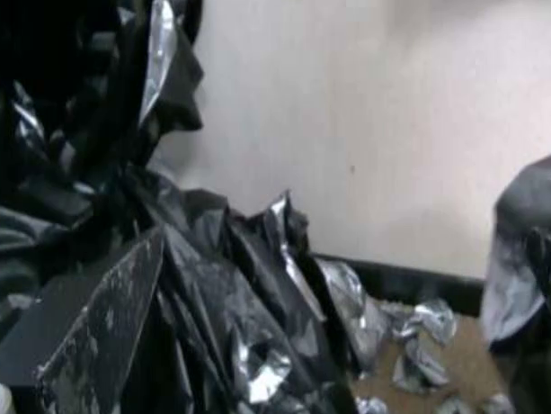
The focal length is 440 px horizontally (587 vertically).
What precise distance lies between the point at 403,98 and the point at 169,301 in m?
0.315

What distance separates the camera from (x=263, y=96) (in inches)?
21.83

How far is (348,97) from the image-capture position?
528mm

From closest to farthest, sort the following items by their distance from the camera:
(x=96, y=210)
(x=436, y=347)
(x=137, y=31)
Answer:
(x=137, y=31) < (x=96, y=210) < (x=436, y=347)

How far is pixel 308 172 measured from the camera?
1.938ft

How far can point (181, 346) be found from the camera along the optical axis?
0.383m

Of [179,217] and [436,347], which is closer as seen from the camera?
[179,217]

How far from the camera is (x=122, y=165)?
0.426 m

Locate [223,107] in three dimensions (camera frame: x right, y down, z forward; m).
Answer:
(-0.066, -0.095, 0.577)

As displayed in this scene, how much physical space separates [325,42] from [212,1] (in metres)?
0.134

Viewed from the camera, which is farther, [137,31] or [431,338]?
[431,338]

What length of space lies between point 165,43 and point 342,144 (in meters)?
0.247

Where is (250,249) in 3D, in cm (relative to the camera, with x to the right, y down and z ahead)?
(-2.7, 3.6, 48.9)

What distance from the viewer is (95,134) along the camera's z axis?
42.2 cm

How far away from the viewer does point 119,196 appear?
1.387ft

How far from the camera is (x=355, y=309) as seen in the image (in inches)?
21.43

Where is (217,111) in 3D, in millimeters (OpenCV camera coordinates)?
(-74, -92, 581)

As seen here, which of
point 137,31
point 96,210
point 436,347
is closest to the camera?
point 137,31

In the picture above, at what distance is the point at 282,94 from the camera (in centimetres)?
54.8

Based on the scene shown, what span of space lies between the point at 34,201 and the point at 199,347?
0.716 feet

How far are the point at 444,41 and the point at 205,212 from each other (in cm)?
29.3

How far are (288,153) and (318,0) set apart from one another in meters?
0.157

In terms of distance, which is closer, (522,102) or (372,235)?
(522,102)
